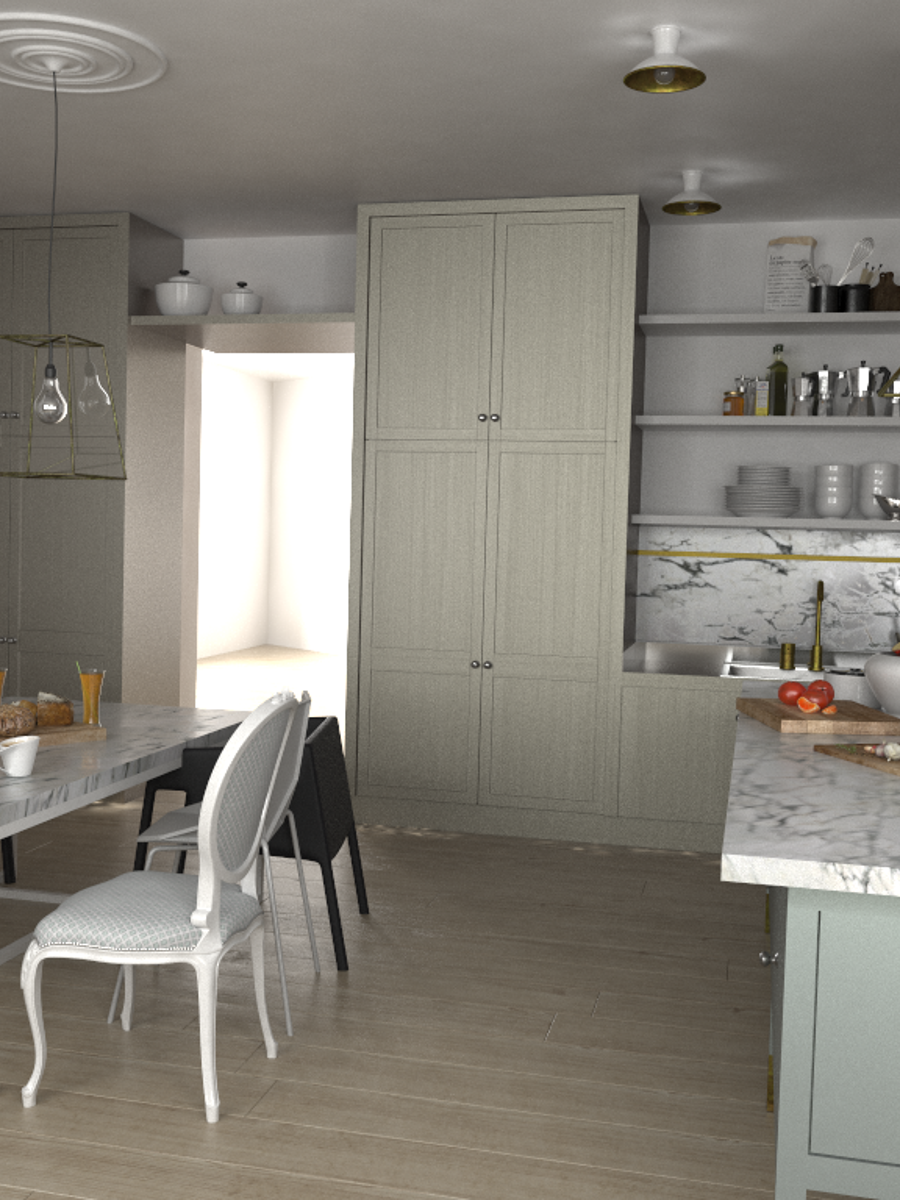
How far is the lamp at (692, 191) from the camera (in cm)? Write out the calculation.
Edge pixels: (662, 208), (721, 208)
Physical size ≈ 19.7 cm
Size in the image = 721 − 662 = 59 px
Focal length ≈ 1390 px
Depth = focal length × physical size ÷ size in the image = 1390 × 19.7 ÷ 59 = 464.1 cm
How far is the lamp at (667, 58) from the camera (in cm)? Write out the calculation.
Edge pixels: (623, 77), (705, 77)
Physical size ≈ 19.8 cm
Size in the image = 705 − 623 = 82 px
Depth = focal length × physical size ÷ size in the image = 1390 × 19.8 ÷ 82 = 335.6 cm
